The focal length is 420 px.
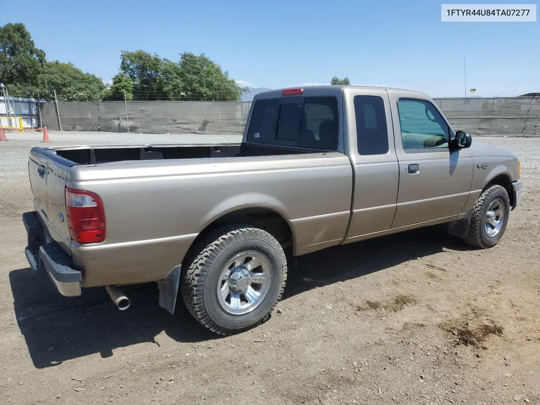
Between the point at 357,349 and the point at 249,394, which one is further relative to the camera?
the point at 357,349

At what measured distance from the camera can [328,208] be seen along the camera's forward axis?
3697mm

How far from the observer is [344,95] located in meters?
3.96

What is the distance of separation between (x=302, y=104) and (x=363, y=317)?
2200mm

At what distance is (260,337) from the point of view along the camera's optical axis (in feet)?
11.1

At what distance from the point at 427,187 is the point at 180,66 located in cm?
4637

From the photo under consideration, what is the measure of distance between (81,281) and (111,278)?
181mm

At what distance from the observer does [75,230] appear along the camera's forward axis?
2.66 meters

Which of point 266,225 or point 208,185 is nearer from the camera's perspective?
point 208,185

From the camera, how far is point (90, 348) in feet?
10.3

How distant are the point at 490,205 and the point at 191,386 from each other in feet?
14.4

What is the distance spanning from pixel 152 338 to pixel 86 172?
57.3 inches

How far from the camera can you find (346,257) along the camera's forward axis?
16.9ft

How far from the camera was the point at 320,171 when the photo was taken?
3582 mm

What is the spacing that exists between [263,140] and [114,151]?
166 centimetres

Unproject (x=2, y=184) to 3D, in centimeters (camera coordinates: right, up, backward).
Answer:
(-561, 39, -885)

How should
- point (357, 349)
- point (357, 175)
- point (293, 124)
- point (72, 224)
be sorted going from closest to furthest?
point (72, 224), point (357, 349), point (357, 175), point (293, 124)

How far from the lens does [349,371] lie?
2955mm

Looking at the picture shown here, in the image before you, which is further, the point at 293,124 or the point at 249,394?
the point at 293,124

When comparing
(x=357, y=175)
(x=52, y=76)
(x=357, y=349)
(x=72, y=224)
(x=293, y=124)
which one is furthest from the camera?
(x=52, y=76)

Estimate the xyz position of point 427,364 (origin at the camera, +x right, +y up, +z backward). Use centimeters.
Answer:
(113, -117, -304)

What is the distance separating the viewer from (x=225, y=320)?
129 inches

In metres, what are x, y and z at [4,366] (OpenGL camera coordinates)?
(-1.82, -1.12, -2.89)
